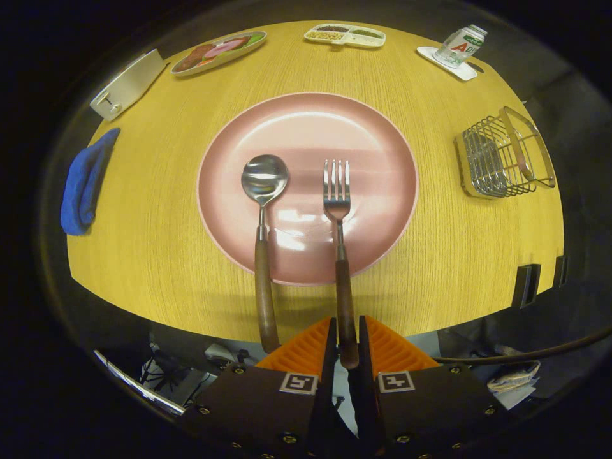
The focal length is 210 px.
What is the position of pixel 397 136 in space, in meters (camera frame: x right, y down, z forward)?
(0.085, -0.109, 0.169)

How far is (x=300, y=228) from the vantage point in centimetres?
18.8

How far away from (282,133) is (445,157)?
196 mm

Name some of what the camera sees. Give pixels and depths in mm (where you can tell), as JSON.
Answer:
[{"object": "spoon", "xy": [264, 182], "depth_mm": 178}, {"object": "fork", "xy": [337, 192], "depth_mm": 185}, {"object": "small bottle", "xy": [459, 45]}, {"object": "white toaster", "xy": [127, 85]}, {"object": "wooden table", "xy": [160, 241]}, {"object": "cable", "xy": [549, 350]}]

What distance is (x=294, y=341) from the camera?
107 mm

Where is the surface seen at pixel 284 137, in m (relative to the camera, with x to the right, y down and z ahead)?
(-0.027, -0.107, 0.190)

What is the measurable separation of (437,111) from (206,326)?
43.8 cm

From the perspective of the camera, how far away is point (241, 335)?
0.188m

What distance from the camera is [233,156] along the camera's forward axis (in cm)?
18.6

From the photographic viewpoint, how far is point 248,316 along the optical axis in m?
0.190

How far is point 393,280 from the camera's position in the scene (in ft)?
0.620

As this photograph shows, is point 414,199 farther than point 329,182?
No

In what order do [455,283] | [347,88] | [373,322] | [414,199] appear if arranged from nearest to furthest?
[373,322] < [414,199] < [455,283] < [347,88]

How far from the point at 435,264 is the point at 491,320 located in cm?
146.4

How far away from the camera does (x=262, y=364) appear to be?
0.262 feet

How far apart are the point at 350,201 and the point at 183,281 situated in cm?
20.1

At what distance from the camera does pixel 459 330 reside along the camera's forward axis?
37.67 inches

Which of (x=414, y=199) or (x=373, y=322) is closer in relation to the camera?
(x=373, y=322)
